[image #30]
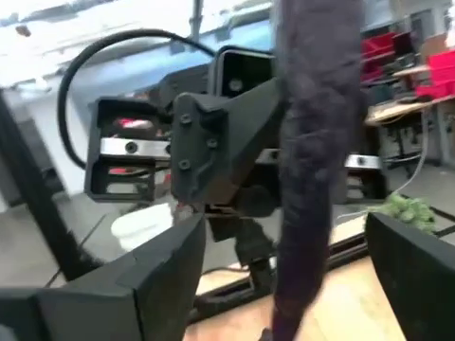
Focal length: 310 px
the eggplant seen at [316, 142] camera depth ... 3.8 inches
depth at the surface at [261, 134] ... 4.5 inches
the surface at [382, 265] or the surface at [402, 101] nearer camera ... the surface at [382, 265]
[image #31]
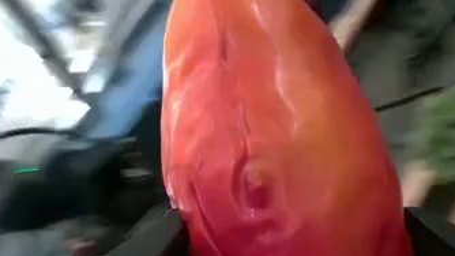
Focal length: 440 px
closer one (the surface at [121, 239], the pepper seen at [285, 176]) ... the pepper seen at [285, 176]
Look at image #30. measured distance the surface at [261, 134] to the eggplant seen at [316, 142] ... 1.0 inches
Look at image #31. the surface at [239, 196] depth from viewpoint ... 3.4 inches
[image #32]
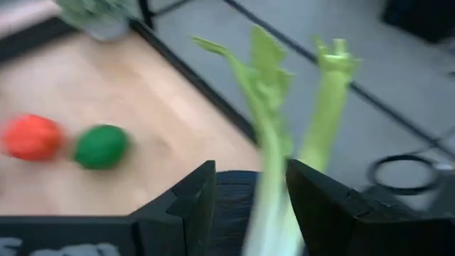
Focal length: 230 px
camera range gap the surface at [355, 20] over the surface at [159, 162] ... 61.1 inches
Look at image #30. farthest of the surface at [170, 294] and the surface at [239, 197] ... the surface at [239, 197]
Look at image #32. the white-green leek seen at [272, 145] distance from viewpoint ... 8.2 inches
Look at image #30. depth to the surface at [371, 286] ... 24.0 inches
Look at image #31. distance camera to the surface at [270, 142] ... 3.4 inches
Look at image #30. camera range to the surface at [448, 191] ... 94.7 inches
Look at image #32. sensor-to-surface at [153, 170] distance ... 14.9 inches
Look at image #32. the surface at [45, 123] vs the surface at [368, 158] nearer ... the surface at [45, 123]
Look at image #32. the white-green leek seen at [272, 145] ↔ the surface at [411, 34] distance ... 92.7 inches
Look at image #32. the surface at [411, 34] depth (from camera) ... 73.5 inches
